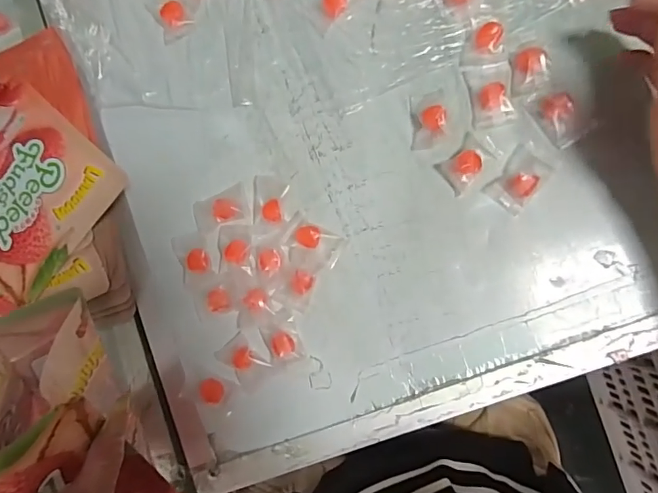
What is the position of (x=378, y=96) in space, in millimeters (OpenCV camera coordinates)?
(44, -135, 402)

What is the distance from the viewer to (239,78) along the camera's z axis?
1.380 feet

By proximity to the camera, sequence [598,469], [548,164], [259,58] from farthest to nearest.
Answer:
1. [598,469]
2. [259,58]
3. [548,164]

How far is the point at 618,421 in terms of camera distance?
0.951 metres

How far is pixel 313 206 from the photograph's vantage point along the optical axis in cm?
40.0

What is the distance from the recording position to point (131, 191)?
42.0 cm

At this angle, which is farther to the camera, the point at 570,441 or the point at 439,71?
the point at 570,441

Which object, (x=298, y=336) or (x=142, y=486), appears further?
(x=298, y=336)

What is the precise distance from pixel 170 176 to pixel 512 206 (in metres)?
0.308

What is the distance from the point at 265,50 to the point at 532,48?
0.770ft

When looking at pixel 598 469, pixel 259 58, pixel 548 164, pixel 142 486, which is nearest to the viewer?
pixel 142 486

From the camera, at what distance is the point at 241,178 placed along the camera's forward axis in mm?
411

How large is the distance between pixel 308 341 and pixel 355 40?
0.276 m

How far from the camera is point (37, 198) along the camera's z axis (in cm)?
38.5

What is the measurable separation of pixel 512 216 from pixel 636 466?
0.875 metres

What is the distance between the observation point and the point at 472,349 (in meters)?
0.374

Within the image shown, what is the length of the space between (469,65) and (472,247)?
159 millimetres

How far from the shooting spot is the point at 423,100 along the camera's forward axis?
0.395 metres

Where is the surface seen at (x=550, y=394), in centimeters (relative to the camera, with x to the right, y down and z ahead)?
(48.8, 32.6, 100.3)

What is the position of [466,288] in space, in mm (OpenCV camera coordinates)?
(115, 35, 379)

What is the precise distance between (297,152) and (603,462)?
102.7 cm

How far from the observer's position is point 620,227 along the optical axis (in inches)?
14.52

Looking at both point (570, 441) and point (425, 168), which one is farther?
point (570, 441)
